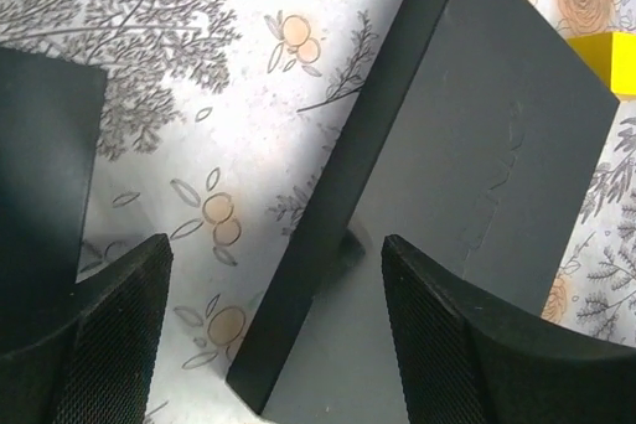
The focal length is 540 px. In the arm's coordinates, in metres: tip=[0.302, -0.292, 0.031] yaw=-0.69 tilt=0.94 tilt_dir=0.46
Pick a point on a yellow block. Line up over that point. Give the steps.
Yellow block: pixel (632, 61)
Spot straight below the gripper: (249, 231)
Offset right in the picture ≈ 0.161 m
Offset up in the picture ≈ 0.063 m
Picture right, in the arm's axes = (cos(yaw), sin(yaw)) = (cos(-0.69), sin(-0.69)) = (0.771, -0.637)
Picture up, in the arm's axes = (-sin(yaw), cos(yaw)) = (0.637, 0.771)
Move = offset right × picture right + offset up × picture up = 0.161 × (0.771, -0.637) + 0.063 × (0.637, 0.771) = (0.164, -0.054) m
Goal = tip + move = (0.302, -0.292) + (0.164, -0.054) = (0.466, -0.346) m
Distance to move = √(0.164² + (-0.054)²) = 0.173 m
Lined up to begin with (within 0.02 m)? 0.173 ≥ 0.02, so no
